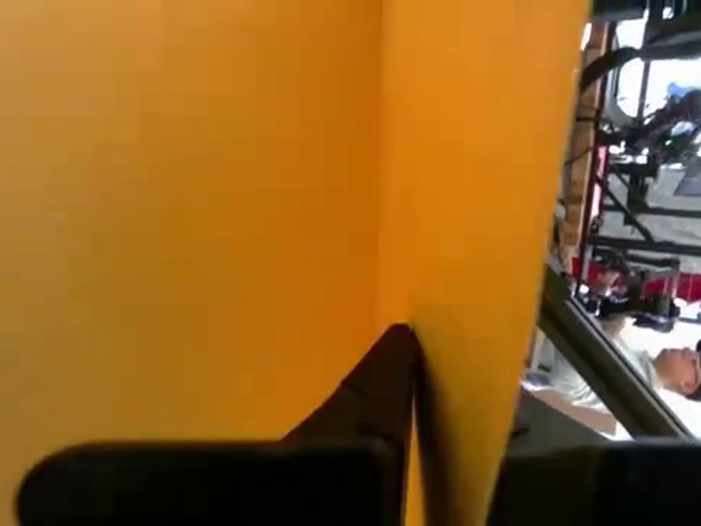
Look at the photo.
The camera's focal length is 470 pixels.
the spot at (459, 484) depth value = 7 cm
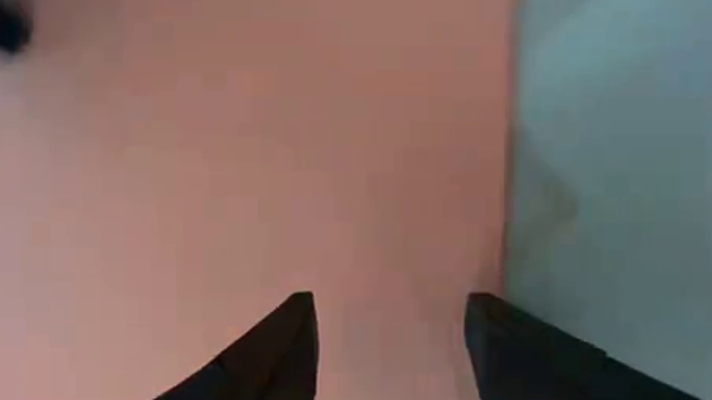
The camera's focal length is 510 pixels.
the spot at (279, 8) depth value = 13 cm
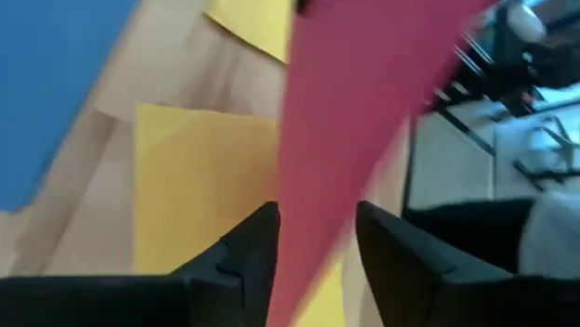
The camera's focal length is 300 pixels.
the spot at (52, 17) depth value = 25 cm
